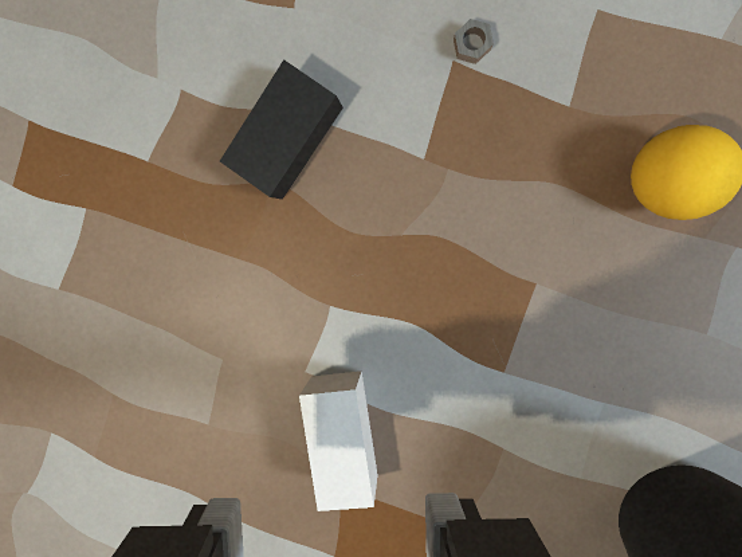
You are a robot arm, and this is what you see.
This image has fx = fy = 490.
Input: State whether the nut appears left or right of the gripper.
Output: right
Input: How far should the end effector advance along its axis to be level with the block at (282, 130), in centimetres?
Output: approximately 7.8 cm
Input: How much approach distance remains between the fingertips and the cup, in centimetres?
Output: approximately 2.6 cm
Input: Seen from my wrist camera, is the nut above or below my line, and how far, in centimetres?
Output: 19.0 cm up
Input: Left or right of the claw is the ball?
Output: right
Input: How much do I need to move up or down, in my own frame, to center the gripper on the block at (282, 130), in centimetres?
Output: 14.3 cm up
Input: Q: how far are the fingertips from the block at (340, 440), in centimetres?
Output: approximately 6.6 cm
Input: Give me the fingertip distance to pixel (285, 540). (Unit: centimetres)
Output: approximately 12.6 cm
